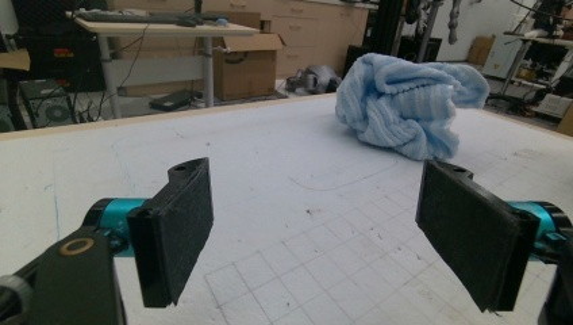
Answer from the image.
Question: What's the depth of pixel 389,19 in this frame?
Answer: Depth: 1538 millimeters.

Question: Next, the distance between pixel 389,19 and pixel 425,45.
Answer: Approximately 2109 millimeters.

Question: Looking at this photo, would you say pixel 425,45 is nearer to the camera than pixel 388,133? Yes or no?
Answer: No.

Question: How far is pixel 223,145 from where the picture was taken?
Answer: Close to 340 millimeters.

